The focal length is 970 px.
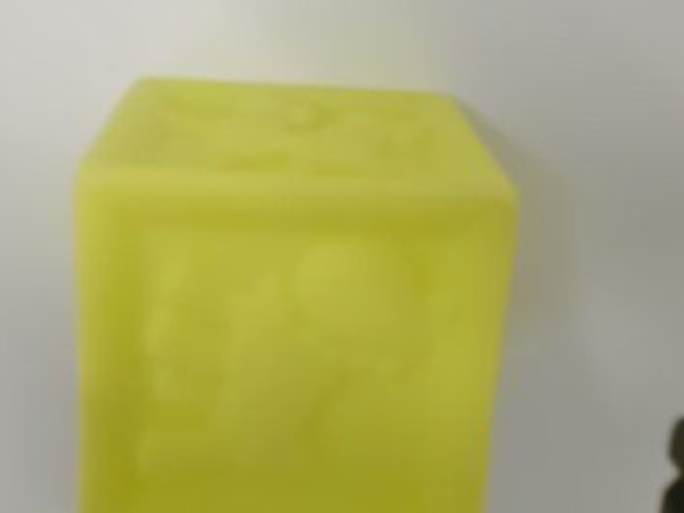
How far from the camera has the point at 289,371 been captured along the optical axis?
12.7cm

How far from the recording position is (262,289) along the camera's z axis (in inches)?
4.84

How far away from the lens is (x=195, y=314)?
0.124 meters

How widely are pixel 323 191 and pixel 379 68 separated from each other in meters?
0.049

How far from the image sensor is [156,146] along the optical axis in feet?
0.409

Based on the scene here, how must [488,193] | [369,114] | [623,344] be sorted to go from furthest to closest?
[623,344], [369,114], [488,193]

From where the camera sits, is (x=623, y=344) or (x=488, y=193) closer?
(x=488, y=193)

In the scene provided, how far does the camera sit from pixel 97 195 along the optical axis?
0.115m

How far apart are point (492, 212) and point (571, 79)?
0.055 m

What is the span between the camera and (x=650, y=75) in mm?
164

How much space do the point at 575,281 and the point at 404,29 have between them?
55mm

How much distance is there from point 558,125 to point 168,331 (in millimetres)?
79

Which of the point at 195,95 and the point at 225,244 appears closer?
the point at 225,244

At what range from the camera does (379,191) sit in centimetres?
12.0

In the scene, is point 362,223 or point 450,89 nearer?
point 362,223

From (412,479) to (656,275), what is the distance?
0.228 feet

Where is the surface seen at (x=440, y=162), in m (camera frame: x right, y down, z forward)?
(0.013, -0.012, 0.129)

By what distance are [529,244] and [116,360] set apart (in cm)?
8.1

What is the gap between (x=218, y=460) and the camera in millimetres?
130

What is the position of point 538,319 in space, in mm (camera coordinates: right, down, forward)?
(35, 11, 179)

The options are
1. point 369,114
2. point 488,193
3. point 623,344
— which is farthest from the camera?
point 623,344

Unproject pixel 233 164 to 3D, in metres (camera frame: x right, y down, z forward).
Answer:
(-0.014, -0.012, 0.122)

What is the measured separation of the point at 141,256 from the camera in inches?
4.70
